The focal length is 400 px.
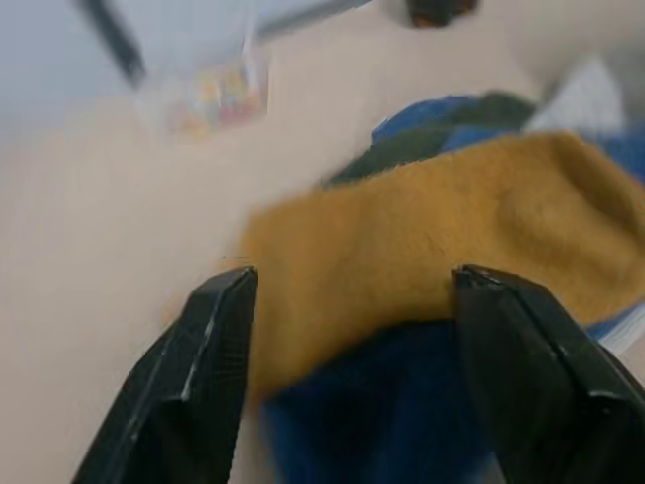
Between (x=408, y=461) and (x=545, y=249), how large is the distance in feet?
0.212

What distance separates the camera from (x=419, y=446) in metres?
0.091

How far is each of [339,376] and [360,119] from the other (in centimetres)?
18.0

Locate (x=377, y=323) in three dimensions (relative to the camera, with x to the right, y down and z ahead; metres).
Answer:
(0.016, 0.022, 0.110)

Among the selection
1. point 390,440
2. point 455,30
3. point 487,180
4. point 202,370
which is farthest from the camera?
point 455,30

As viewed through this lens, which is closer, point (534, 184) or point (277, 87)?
point (534, 184)

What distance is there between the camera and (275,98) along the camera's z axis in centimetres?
31.0

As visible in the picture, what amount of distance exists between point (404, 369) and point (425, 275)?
0.026m

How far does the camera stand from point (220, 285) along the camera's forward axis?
83mm

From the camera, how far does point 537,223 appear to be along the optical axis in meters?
0.110

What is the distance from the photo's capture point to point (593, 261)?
3.87 inches

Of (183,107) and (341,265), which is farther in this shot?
(183,107)

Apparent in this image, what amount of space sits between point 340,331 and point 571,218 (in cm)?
7.0

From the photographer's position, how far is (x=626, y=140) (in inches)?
4.88

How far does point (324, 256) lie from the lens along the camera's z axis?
5.27 inches

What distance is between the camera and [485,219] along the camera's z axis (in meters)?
0.118

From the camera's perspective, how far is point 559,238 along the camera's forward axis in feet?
0.344

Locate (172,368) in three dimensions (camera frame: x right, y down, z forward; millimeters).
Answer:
(-23, 20, 62)

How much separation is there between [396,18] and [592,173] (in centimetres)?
30.0

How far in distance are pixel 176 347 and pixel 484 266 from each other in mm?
81

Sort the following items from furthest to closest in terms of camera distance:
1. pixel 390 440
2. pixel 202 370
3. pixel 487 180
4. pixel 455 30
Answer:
pixel 455 30 > pixel 487 180 > pixel 390 440 > pixel 202 370

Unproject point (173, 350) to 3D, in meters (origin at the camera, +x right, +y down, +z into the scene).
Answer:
(-0.024, 0.018, 0.065)
